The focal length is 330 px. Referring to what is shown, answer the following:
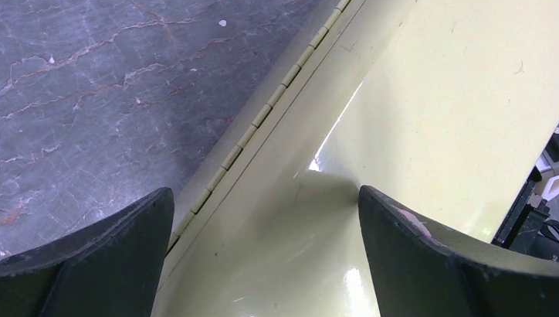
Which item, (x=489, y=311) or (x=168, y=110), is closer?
(x=489, y=311)

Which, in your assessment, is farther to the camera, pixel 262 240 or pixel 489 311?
pixel 262 240

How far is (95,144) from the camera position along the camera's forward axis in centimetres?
29.6

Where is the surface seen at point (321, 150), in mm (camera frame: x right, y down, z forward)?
(17, -3, 140)

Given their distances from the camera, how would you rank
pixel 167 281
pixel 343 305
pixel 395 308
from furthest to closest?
pixel 343 305
pixel 167 281
pixel 395 308

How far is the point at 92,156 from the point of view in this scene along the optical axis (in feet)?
0.971

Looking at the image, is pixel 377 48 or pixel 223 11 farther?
pixel 223 11

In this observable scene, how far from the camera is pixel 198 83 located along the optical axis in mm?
319

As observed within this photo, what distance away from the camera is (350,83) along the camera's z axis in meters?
0.143

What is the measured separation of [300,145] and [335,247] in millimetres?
48

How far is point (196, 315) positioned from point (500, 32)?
0.199 meters

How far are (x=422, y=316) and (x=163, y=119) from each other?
27.7 centimetres

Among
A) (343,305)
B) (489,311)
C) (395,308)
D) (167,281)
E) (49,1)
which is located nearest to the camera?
(489,311)

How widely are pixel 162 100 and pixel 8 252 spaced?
0.187 metres

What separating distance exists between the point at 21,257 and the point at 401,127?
146 mm

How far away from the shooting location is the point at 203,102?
1.053 feet

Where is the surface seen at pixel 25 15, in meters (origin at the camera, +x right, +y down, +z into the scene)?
(-0.220, -0.123, 0.277)

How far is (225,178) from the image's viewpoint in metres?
0.146

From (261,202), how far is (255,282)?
3.3 centimetres

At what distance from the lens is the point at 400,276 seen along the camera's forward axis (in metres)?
0.104

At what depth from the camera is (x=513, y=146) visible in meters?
0.192

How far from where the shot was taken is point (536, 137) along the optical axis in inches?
7.91

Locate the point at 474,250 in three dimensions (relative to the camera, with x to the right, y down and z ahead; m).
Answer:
(0.046, 0.022, 0.080)
